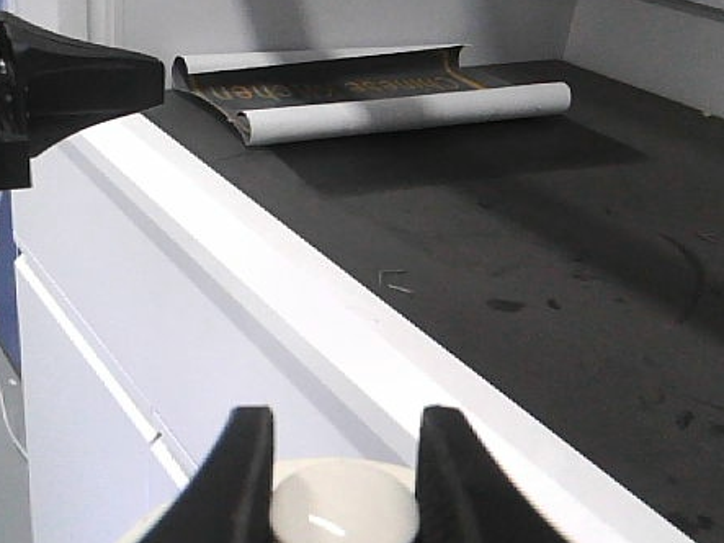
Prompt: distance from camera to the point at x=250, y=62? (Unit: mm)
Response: Depth: 876 mm.

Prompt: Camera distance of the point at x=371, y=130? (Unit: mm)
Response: That's 801 mm.

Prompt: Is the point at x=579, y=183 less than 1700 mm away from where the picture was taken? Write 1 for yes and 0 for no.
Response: 1

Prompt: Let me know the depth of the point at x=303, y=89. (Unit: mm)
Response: 906 mm from the camera.

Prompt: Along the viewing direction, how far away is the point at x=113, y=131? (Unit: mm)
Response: About 708 mm.

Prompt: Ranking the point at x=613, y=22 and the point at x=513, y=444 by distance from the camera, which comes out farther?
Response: The farther one is the point at x=613, y=22.

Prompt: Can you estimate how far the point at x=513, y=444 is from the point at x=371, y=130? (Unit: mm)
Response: It's about 456 mm.

